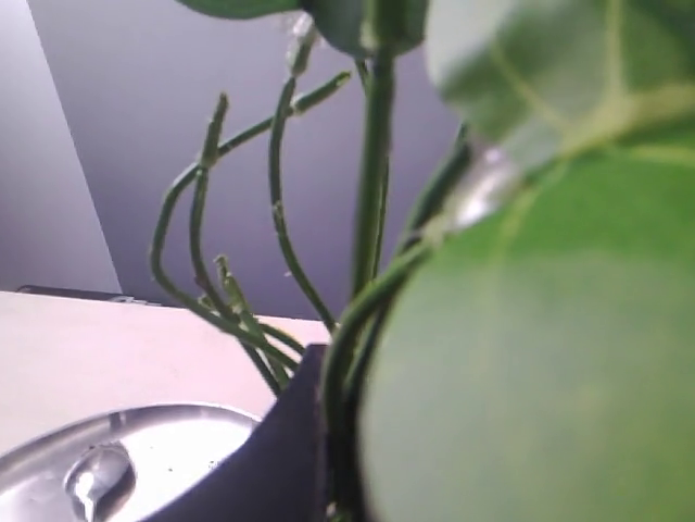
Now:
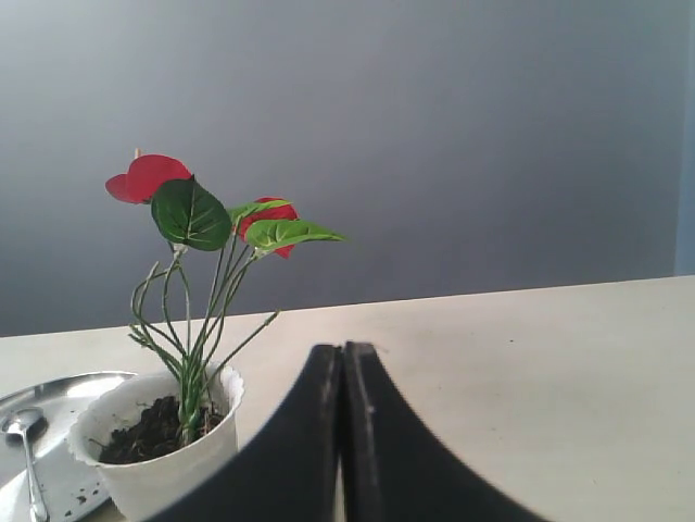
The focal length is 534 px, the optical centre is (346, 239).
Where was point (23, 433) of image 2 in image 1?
[92, 503]
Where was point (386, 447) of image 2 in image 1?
on the gripper
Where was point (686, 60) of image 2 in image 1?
out of view
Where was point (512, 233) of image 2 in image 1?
out of view
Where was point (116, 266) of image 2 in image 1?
[259, 224]
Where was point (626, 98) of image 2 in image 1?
out of view
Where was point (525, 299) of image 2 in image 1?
out of view
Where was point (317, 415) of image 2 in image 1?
on the gripper
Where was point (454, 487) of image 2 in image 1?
on the gripper
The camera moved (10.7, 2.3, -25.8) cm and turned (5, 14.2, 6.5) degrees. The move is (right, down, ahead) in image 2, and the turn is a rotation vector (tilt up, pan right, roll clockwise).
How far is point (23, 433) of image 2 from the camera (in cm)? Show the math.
In image 1: (92, 503)
Lens distortion: small
Corrected for the turn = (92, 503) rotated by (-5, -14.2, -6.5) degrees = (-73, 659)
Shift in y = 659 - 433 = 226 px
Pixels from centre = 659 - 239 = 420 px
Depth = (focal length · move down - pixels from centre · move ahead) / shift = (534 · 2.3 - 420 · (-25.8)) / 226 = (1228.2 - (-10836)) / 226 = 12064.2 / 226 = 53.4 cm
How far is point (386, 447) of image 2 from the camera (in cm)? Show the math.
In image 1: it moves with the camera, so can't triangulate
Depth ≈ 7.6 cm
